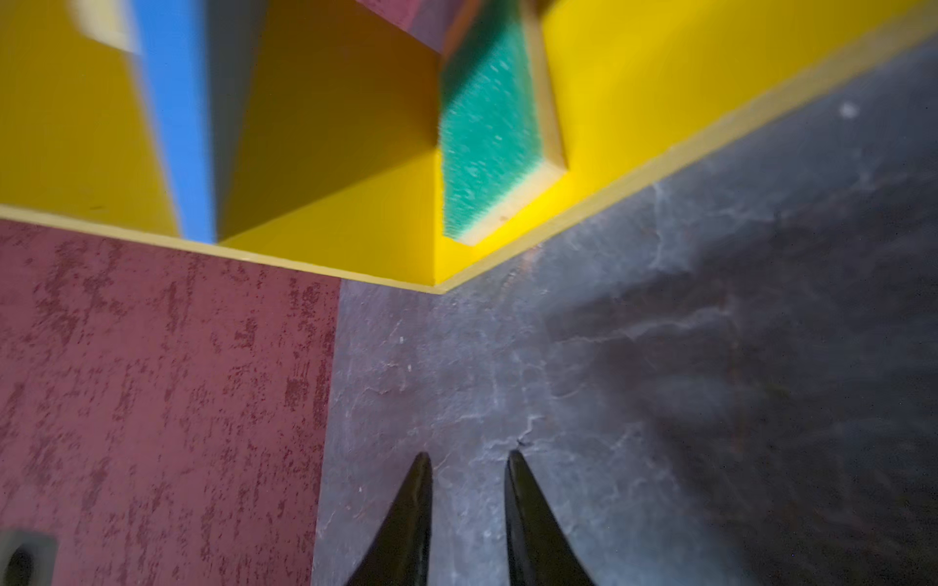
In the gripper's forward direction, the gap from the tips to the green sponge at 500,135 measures 9.8 centimeters.
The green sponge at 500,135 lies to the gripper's right.
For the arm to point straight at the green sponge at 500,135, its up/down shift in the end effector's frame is 7.9 centimeters up.
